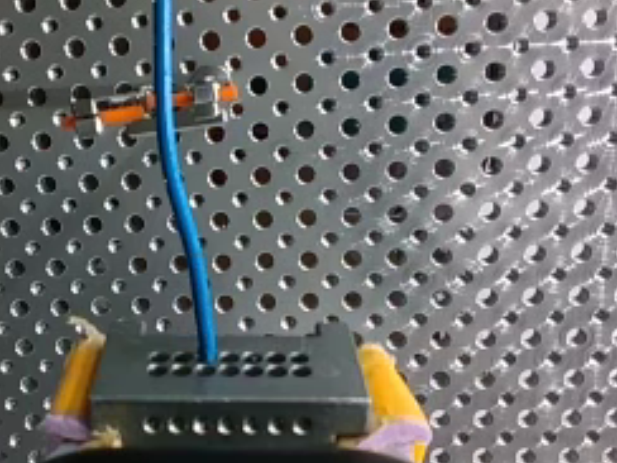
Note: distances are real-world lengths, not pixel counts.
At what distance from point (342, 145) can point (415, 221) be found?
0.047m

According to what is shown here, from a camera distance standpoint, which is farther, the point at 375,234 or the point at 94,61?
the point at 375,234

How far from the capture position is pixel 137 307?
35.2cm

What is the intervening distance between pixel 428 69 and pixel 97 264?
0.561ft

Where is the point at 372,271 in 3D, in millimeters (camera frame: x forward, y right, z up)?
(347, 29, -18)

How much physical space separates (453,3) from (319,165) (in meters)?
0.085

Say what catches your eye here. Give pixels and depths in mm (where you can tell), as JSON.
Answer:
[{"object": "orange-marked clip", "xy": [150, 110]}, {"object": "blue cable", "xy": [180, 183]}, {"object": "perforated table", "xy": [504, 183], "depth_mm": 340}]

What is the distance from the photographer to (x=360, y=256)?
1.148 feet

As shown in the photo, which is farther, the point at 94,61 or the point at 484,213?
the point at 484,213

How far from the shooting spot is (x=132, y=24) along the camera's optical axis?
1.062ft

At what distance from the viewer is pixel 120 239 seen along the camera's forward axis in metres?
0.342

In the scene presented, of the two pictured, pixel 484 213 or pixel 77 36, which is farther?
pixel 484 213

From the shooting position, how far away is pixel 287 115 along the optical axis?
0.332m

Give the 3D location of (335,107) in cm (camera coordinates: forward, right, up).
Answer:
(33.3, 1.1, 5.3)

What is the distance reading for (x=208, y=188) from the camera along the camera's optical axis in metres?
0.337

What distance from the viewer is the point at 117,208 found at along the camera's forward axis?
0.339 m

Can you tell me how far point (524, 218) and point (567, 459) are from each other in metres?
0.118

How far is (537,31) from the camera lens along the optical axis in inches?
12.90
